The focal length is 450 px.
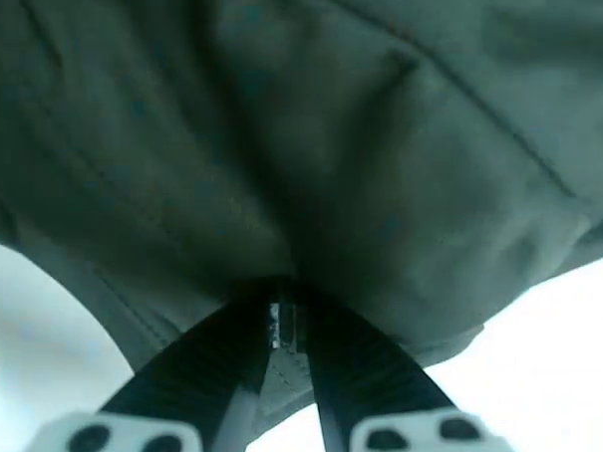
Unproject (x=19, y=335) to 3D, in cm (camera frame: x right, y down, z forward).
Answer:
(-8.3, 3.2, 13.6)

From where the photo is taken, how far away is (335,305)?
0.396 feet

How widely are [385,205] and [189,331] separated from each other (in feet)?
0.189

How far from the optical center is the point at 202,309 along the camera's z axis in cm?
13.6

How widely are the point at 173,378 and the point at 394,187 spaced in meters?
0.068

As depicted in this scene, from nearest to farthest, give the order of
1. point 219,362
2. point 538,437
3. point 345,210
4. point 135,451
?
point 135,451 → point 219,362 → point 345,210 → point 538,437

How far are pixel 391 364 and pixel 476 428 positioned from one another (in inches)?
0.95

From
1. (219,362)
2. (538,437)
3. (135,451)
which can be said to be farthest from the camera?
(538,437)

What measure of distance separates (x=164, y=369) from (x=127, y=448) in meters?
0.024

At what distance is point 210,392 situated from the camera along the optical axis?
87mm

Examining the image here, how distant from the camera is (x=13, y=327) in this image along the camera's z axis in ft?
0.443

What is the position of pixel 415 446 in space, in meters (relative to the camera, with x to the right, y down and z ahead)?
(0.018, 0.034, 0.069)

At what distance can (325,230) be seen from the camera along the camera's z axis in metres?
0.122

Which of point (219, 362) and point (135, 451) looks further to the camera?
point (219, 362)

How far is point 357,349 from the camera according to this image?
0.101 m

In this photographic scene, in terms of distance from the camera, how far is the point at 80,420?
7.5 cm

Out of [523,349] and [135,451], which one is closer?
[135,451]

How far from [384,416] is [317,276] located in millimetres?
54

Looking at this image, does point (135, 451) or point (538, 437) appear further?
point (538, 437)

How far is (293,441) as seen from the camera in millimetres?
151

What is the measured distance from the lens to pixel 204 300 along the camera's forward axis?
13.4cm

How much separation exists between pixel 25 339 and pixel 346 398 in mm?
104

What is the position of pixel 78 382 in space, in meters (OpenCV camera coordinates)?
(-0.069, 0.049, 0.142)
